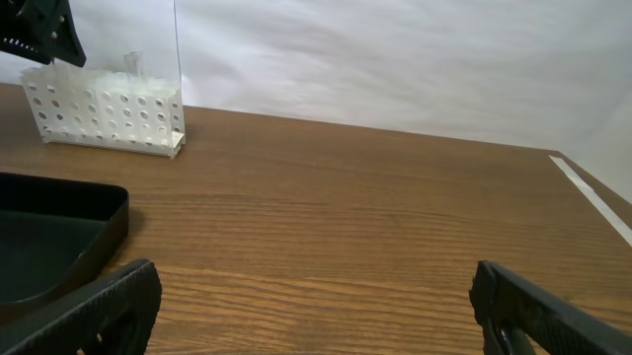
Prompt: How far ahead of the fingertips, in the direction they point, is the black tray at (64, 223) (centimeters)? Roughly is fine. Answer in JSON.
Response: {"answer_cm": 19}

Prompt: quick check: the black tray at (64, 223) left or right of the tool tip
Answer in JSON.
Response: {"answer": "left"}

